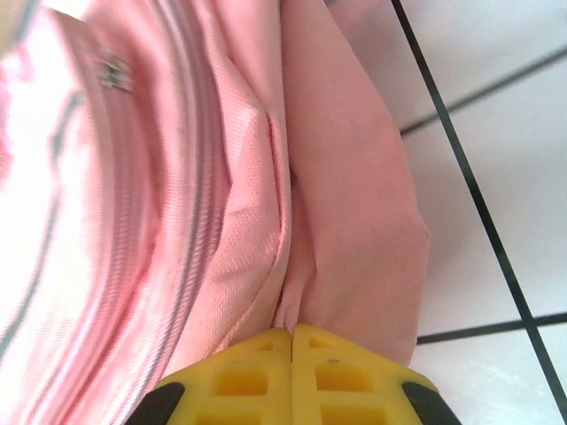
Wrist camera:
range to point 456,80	16.5 cm.
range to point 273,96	9.5 cm.
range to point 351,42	20.1 cm.
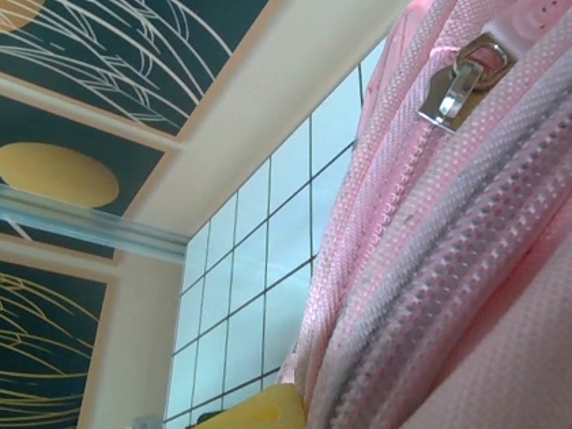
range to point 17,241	87.8 cm.
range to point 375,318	7.2 cm.
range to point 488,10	9.7 cm.
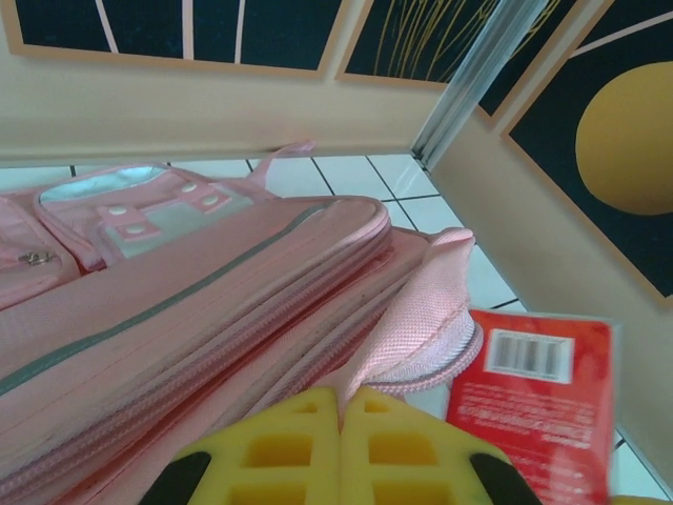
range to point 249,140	57.1 cm.
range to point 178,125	50.1 cm.
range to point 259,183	52.2 cm.
